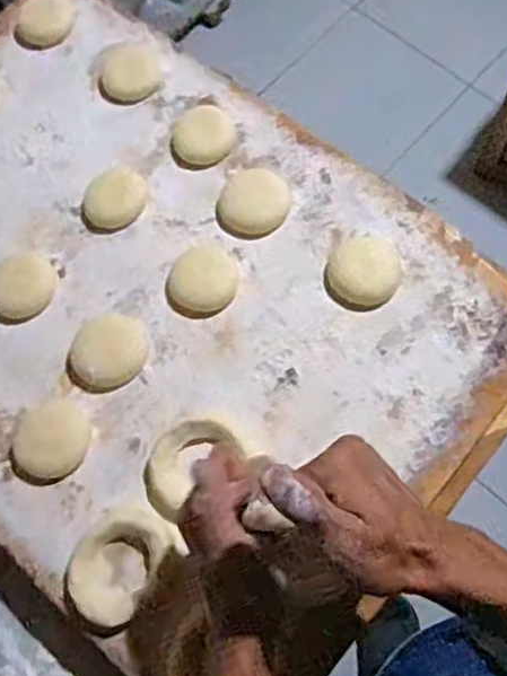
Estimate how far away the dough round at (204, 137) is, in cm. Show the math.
Edges: (170, 137), (237, 137)
Physical span ≈ 6.0 cm
Apparent span = 237 − 170 = 67 px
Focal length ≈ 670 px
Distance from the camera = focal length × physical span / apparent span = 670 × 6.0 / 67 = 60.0 cm
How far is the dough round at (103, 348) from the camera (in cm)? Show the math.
Edges: (67, 352), (149, 352)
Physical span ≈ 6.4 cm
Apparent span = 149 − 67 = 82 px
Distance from the camera = focal length × physical span / apparent span = 670 × 6.4 / 82 = 52.3 cm
